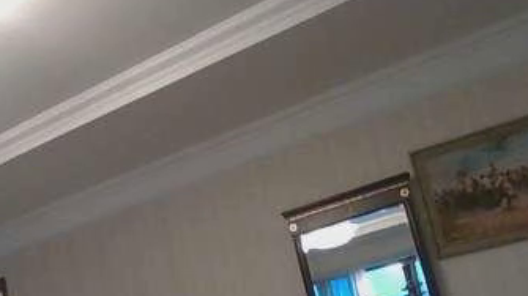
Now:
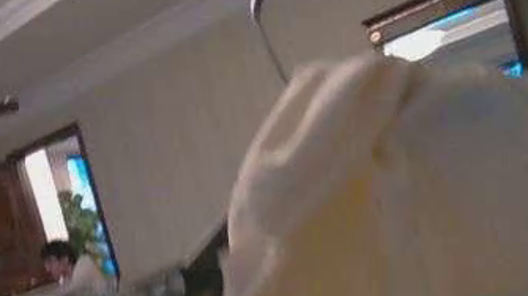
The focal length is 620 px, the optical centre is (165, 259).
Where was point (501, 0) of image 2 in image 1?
[402, 207]
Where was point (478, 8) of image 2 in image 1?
[383, 211]
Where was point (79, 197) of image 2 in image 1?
out of view
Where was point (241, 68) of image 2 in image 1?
[169, 243]
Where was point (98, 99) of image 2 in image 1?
[28, 259]
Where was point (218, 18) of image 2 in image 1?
[150, 195]
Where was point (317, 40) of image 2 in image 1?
[240, 225]
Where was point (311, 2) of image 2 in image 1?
[236, 191]
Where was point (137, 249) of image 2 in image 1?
out of view
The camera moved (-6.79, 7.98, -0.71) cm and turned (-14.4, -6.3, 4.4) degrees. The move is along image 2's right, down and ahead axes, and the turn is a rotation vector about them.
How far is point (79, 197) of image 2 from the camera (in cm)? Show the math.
In image 1: out of view, so can't triangulate
Depth by eye: about 514.1 cm
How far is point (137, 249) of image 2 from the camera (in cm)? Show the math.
In image 1: out of view, so can't triangulate
Depth by eye: about 482.0 cm
